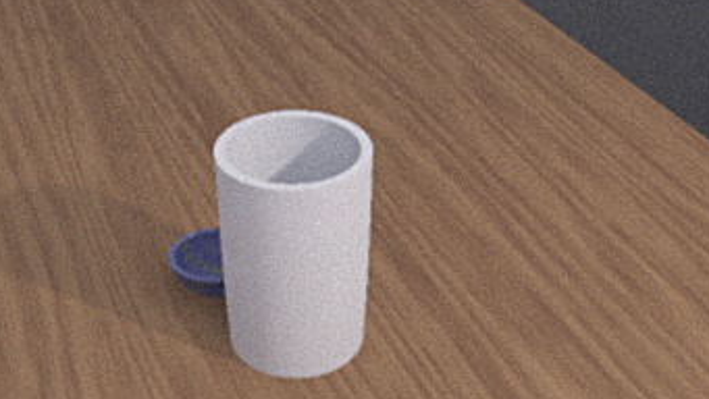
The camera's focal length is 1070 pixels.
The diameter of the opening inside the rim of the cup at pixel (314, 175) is 6 centimetres.
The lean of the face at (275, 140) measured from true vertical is 0°.
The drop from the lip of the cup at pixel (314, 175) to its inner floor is 11 centimetres.
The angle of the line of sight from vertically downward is 57°.
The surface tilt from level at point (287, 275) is 89°.
